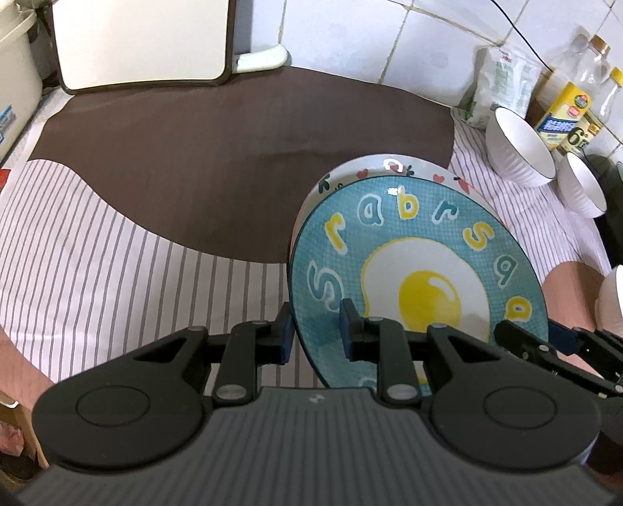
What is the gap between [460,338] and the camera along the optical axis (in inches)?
3.35

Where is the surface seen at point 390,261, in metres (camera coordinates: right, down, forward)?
(0.055, 0.015, 0.205)

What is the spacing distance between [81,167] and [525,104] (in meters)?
0.589

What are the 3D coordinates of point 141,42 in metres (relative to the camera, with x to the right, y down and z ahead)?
(-0.203, -0.234, 0.239)

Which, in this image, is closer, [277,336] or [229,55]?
[277,336]

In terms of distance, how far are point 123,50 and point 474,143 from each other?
47.7 cm

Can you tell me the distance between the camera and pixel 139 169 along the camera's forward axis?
0.232m

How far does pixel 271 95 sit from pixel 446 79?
0.842 feet

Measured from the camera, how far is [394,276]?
0.653 ft

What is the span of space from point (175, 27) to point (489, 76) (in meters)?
0.410

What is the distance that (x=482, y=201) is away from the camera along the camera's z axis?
0.220 meters

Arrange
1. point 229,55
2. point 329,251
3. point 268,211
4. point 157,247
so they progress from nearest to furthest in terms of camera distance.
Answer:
point 329,251
point 157,247
point 268,211
point 229,55

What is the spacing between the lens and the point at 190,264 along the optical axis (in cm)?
20.3

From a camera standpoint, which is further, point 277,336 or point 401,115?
point 401,115

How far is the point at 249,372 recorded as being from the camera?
0.228 feet

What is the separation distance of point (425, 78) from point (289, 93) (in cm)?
20.4

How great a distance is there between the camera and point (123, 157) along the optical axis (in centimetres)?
23.5

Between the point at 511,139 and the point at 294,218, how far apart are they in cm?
33.4

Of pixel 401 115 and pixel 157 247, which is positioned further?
pixel 401 115

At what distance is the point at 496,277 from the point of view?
0.654 ft

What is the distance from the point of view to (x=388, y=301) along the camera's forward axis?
188 mm

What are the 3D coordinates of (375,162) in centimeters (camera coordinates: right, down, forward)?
(4.7, -5.9, 21.4)

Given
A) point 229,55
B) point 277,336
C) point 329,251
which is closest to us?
point 277,336
